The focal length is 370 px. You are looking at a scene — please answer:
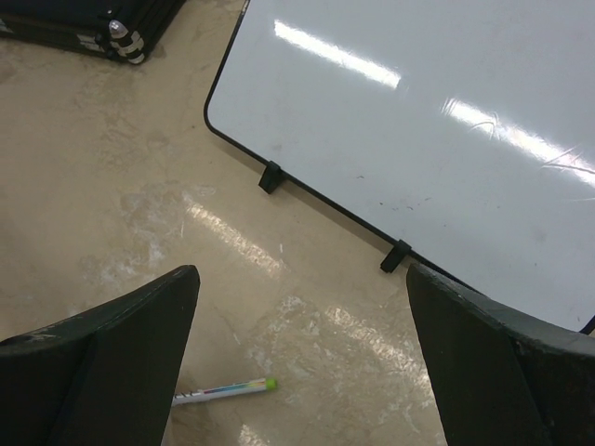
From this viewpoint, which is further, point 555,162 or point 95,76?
point 95,76

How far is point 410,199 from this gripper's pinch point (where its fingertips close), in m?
0.20

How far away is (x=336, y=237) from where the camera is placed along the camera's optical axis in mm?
377

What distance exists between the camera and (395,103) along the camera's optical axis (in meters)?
0.32

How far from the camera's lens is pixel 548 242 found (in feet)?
0.93

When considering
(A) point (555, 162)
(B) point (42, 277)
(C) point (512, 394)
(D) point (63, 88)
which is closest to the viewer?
(C) point (512, 394)

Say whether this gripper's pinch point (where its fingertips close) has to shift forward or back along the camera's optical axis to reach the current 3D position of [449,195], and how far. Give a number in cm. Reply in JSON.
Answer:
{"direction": "forward", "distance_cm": 16.2}

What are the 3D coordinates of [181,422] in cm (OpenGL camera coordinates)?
(-11.2, -17.6, -32.8)

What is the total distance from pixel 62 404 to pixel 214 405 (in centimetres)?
29.5

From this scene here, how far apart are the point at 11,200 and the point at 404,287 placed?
18.74 inches

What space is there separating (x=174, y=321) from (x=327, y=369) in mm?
237

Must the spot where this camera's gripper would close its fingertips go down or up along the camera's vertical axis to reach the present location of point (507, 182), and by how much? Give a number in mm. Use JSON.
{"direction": "up", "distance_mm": 55}

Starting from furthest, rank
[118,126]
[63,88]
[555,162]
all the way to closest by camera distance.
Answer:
[63,88] → [118,126] → [555,162]

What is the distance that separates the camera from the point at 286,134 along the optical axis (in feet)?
1.22

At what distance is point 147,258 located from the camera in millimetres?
394

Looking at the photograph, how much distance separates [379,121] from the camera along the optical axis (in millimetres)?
330

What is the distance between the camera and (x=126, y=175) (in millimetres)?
438

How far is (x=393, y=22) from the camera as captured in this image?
12.44 inches

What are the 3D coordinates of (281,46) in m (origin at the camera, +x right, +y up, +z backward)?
(-0.024, 0.182, -0.363)

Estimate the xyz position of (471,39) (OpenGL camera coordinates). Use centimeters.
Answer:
(13.5, 15.3, -29.2)

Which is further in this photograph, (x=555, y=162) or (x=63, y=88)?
(x=63, y=88)

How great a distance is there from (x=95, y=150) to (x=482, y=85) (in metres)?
0.44

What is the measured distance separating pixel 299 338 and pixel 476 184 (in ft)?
0.68

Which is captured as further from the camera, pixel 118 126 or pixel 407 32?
pixel 118 126

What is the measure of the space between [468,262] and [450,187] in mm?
66

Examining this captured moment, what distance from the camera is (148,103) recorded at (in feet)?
1.57

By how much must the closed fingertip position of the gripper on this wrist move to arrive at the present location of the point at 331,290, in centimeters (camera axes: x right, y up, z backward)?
(2.7, -4.2, -20.7)
